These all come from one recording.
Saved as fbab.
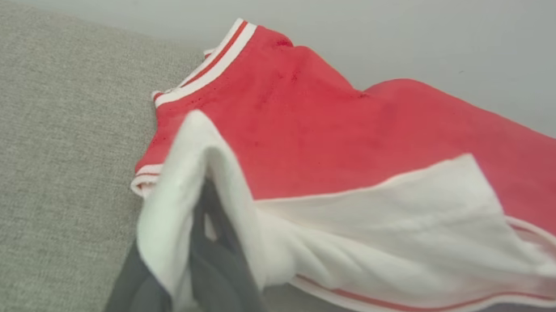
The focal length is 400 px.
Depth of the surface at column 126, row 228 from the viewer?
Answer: About 16.1cm.
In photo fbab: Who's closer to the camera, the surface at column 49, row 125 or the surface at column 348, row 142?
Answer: The closer one is the surface at column 49, row 125.
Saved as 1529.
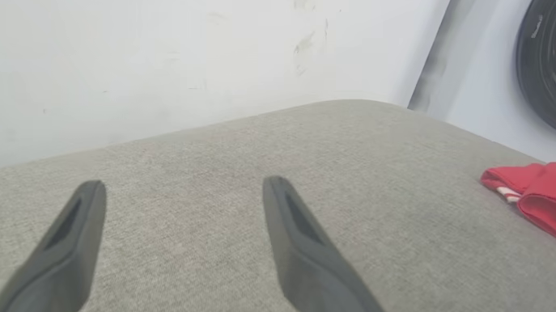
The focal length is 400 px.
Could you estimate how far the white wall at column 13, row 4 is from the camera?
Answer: Around 34.0cm.
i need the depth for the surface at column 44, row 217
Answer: The surface at column 44, row 217 sits about 20.0cm away.
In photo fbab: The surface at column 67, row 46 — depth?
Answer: 23.8cm or so.
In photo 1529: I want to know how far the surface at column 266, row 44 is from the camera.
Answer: 62.5cm from the camera.
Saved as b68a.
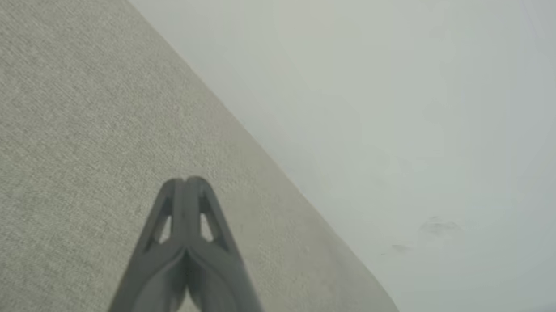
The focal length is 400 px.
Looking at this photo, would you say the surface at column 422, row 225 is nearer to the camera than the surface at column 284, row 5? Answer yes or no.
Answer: No
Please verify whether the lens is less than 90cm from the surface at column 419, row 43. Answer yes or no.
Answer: Yes
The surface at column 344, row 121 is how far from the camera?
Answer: About 71.8cm.
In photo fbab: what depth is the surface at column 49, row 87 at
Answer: The surface at column 49, row 87 sits about 20.4cm away.
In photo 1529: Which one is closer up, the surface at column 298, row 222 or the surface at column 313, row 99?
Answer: The surface at column 298, row 222 is the nearer one.
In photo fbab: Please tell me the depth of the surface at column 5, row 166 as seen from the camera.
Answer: About 15.7cm.
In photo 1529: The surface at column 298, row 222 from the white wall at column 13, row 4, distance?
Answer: Looks like 39.0cm.
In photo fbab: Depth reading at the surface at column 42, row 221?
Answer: The camera is 14.7cm from the surface at column 42, row 221.
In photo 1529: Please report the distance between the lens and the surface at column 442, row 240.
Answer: Estimated at 25.6cm.
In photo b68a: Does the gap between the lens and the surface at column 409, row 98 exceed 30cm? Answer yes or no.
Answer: Yes
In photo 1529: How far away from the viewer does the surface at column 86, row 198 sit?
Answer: 8.3cm or so.
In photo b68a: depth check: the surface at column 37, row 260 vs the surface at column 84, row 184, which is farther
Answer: The surface at column 84, row 184 is deeper.
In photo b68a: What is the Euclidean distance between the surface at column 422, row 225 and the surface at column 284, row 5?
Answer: Just about 56.1cm.
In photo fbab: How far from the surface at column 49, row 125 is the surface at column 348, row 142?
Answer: Just about 16.8cm.
